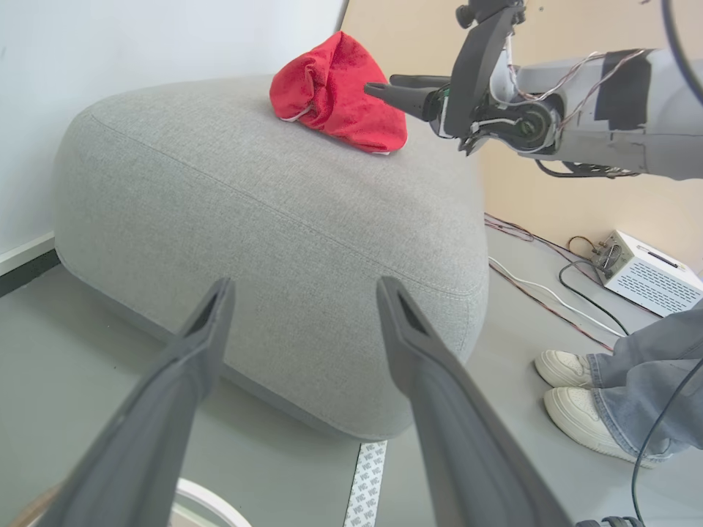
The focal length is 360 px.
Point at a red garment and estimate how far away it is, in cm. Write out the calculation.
Location: (318, 97)
Opposite edges: (305, 54), (365, 151)
Apparent size = √((365 - 305)² + (151 - 54)²) = 114 px
Real size ≈ 13.9 cm
Distance from the camera = focal length · real size / apparent size = 360 · 13.9 / 114 = 43.9 cm
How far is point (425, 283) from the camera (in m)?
0.366
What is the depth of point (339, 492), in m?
0.480
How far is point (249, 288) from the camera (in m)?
0.388
